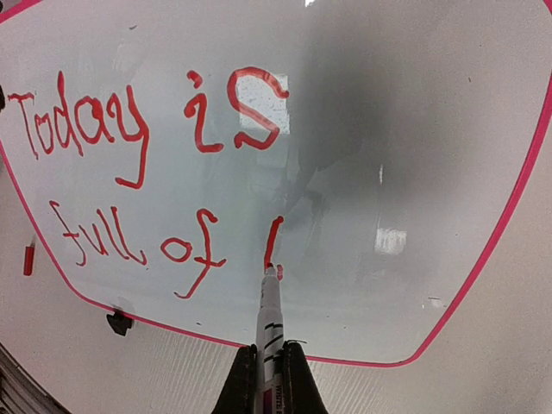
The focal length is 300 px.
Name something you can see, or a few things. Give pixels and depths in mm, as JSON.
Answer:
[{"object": "white marker", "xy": [270, 318], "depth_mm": 105}]

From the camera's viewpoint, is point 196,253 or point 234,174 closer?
point 234,174

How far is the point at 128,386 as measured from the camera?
0.27 m

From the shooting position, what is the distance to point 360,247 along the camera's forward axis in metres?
0.15

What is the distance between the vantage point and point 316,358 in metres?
0.23

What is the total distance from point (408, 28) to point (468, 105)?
4.0 cm

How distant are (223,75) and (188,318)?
20.0 cm

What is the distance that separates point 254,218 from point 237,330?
0.12 meters

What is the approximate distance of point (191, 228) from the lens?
171 millimetres

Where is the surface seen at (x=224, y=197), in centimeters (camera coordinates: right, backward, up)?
(-2.4, -15.3, 0.6)

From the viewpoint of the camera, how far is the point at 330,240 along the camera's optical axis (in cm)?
15.4

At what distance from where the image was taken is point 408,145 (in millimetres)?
115

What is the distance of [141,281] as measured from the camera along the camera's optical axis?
22.0 centimetres

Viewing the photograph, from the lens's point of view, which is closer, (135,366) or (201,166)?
(201,166)

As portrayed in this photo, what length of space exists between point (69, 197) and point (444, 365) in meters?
0.36

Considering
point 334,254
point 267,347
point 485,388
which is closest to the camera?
point 267,347

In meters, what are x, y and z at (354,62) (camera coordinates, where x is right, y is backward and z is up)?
(0.032, -0.101, 0.056)

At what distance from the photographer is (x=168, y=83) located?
121 millimetres
